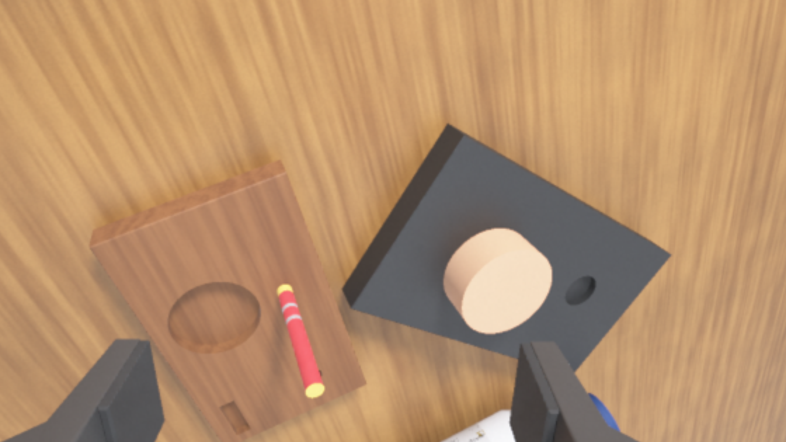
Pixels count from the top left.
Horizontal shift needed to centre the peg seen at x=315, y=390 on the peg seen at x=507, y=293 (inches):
3.7
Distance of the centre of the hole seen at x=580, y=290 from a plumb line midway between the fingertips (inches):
6.7
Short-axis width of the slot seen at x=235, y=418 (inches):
0.3
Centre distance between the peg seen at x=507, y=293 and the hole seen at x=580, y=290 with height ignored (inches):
2.5
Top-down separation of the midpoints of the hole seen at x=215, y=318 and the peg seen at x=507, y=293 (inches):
4.7
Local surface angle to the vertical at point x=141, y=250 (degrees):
90
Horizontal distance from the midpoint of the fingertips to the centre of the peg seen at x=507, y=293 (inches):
4.2
